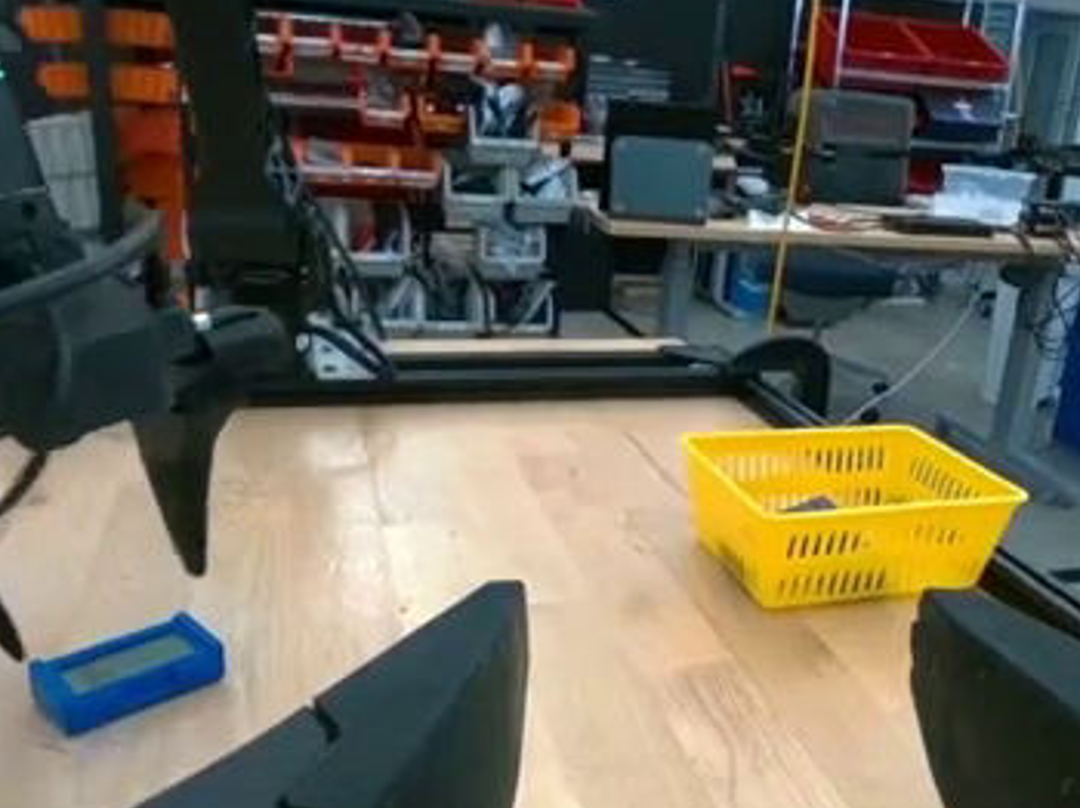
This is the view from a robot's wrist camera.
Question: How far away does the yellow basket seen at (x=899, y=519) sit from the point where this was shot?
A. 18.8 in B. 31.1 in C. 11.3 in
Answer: A

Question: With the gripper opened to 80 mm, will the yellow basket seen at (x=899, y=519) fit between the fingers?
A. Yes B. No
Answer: B

